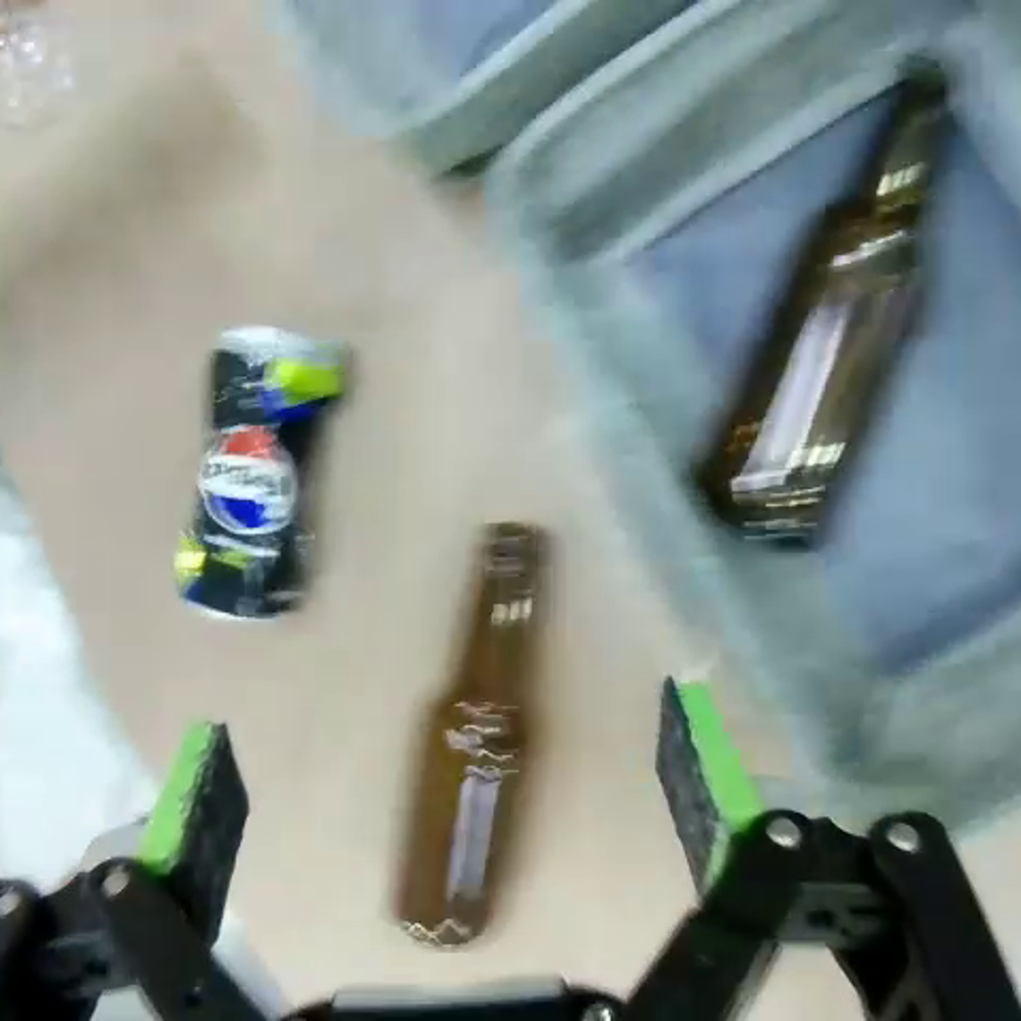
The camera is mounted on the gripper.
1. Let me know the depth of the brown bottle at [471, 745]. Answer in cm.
30.7 cm.
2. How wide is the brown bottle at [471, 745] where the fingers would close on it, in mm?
43 mm.
